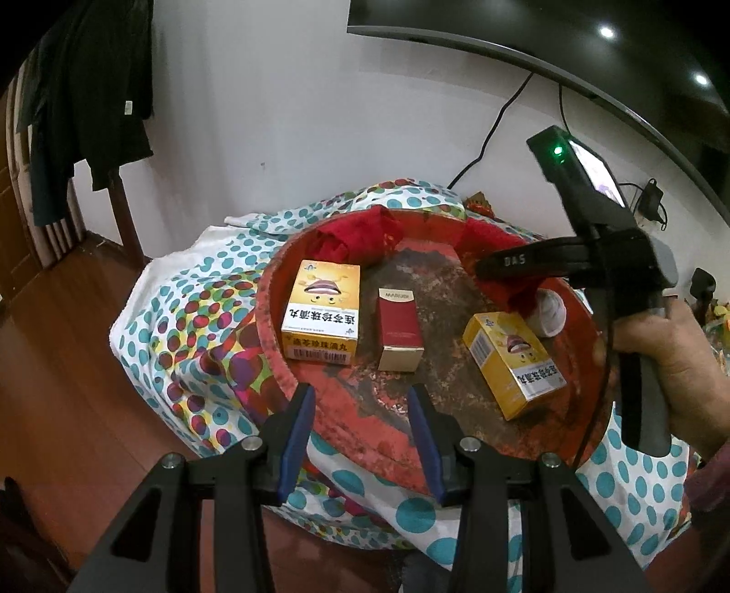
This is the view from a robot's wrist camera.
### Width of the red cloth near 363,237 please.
0.048 meters

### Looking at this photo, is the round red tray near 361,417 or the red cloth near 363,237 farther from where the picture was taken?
the red cloth

